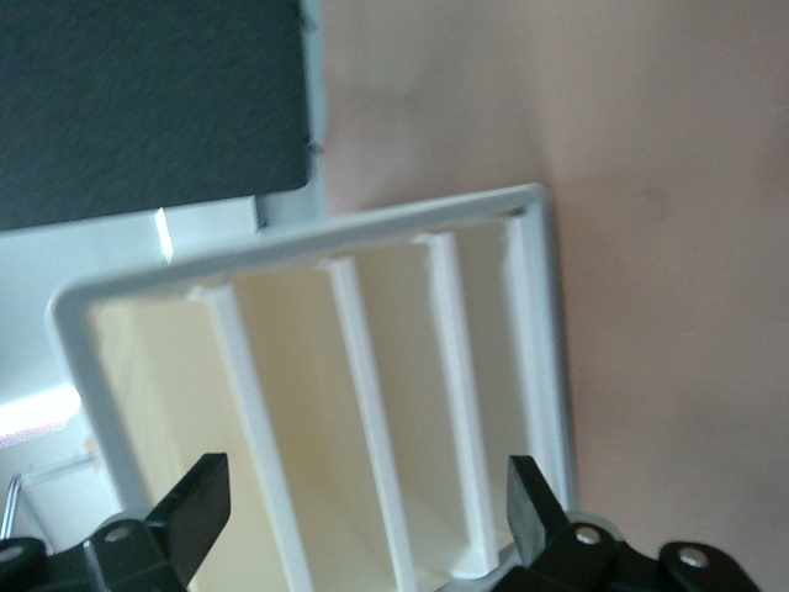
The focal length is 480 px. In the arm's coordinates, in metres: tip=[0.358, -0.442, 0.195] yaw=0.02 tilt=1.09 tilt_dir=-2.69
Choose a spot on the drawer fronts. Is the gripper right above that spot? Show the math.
Drawer fronts: at (370, 370)
Where the gripper would land: (702, 326)
Offset right in the picture ≈ -0.105 m
Offset up in the picture ≈ -0.036 m
Picture right, in the arm's axes = (cos(yaw), sin(yaw)) = (cos(0.02), sin(0.02)) = (1.000, 0.020)
Picture up, in the arm's axes = (-sin(yaw), cos(yaw)) = (-0.020, 1.000)
Move = offset right · picture right + offset up · picture up = -0.105 · (1.000, 0.020) + (-0.036) · (-0.020, 1.000) = (-0.104, -0.038) m
Goal = tip + move = (0.358, -0.442) + (-0.104, -0.038) = (0.254, -0.480) m
Distance to move = √((-0.104)² + (-0.038)²) = 0.111 m
Lined up (within 0.02 m)? 0.111 ≥ 0.02, so no
